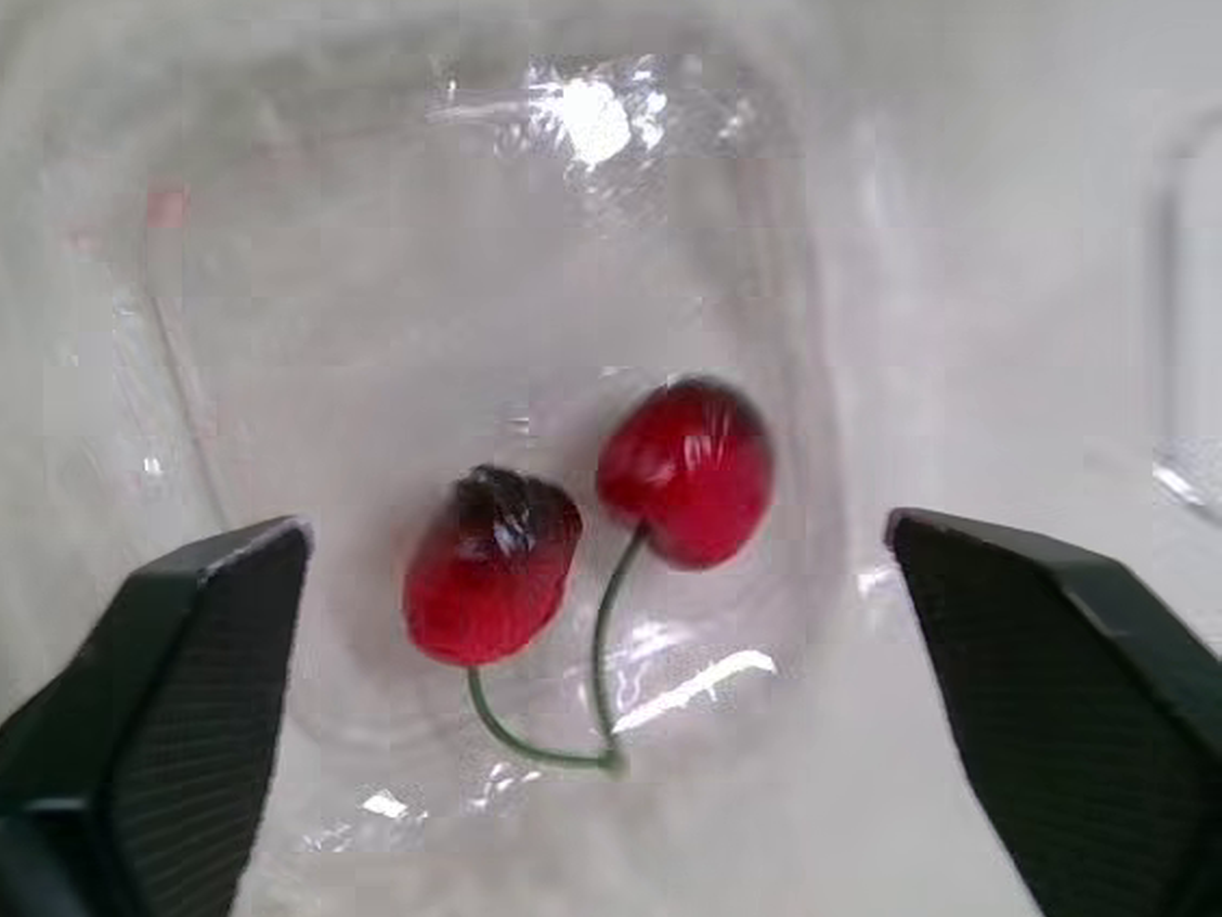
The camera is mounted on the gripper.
The red cherry at (x=685, y=471) measures 0.030 metres across.
The red cherry at (x=685, y=471) appears at a camera distance of 0.137 metres.
From where the picture was taken, the stem at (x=607, y=761) is about 0.156 metres away.
The straight-line distance between the red cherry at (x=685, y=471) and the stem at (x=607, y=761) is 0.058 metres.
